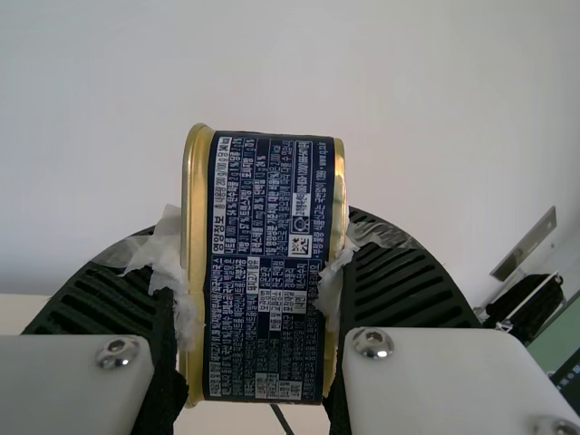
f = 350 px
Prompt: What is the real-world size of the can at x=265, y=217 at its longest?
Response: 7.9 cm.

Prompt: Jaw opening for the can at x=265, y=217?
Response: 4.0 cm.

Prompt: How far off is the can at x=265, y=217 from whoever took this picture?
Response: 10.1 cm.

